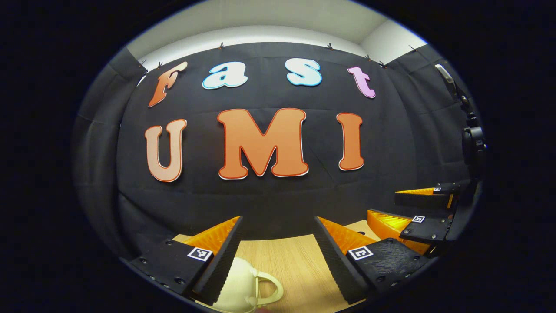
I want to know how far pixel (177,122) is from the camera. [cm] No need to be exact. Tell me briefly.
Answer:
Looks like 50 centimeters.
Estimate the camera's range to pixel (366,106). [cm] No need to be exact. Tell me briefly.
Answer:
Roughly 63 centimeters from the viewpoint.
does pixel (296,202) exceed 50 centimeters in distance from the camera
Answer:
Yes.
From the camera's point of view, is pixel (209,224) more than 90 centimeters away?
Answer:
No.
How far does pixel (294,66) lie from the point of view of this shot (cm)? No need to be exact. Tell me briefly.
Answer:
Close to 57 centimeters.
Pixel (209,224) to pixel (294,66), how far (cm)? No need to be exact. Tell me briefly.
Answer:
Looks like 99 centimeters.
